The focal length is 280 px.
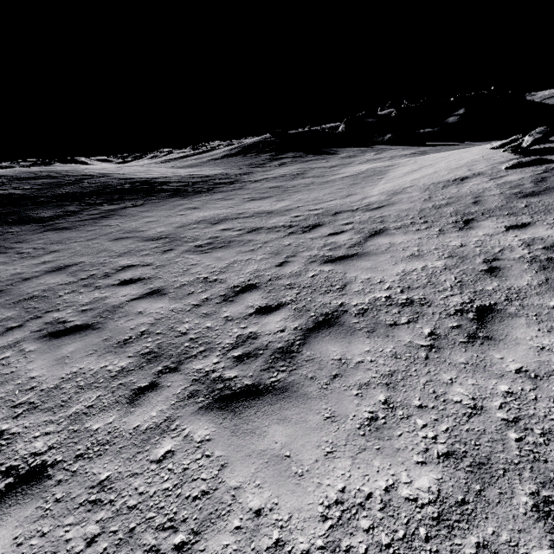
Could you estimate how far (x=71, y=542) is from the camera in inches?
89.9

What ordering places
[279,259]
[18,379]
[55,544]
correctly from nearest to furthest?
[55,544] < [18,379] < [279,259]

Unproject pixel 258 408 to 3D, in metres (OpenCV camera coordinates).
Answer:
(-0.21, 1.51, 3.19)

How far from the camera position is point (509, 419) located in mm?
2609

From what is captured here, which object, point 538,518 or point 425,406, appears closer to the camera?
point 538,518

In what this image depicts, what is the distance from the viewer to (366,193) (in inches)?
470

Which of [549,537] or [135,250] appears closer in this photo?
[549,537]

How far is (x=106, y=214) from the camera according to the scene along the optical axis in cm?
1377

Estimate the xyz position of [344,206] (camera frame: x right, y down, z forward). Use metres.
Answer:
(2.62, -2.72, 10.66)

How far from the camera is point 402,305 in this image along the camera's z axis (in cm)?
439

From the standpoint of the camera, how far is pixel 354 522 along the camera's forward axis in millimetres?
2104

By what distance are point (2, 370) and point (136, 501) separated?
3.84m

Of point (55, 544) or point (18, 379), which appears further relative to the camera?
point (18, 379)

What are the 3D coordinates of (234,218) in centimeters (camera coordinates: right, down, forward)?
(-174, -238, 1127)

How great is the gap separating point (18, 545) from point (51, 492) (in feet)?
1.31

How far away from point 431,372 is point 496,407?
2.08 feet

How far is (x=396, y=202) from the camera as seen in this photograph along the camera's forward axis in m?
9.48

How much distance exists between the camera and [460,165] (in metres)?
11.8

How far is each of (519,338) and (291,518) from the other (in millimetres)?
3335

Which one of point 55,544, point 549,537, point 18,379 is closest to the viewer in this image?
point 549,537

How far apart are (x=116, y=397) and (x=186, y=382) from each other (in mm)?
924

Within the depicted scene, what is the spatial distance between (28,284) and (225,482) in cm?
816

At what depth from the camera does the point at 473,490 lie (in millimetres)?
2164
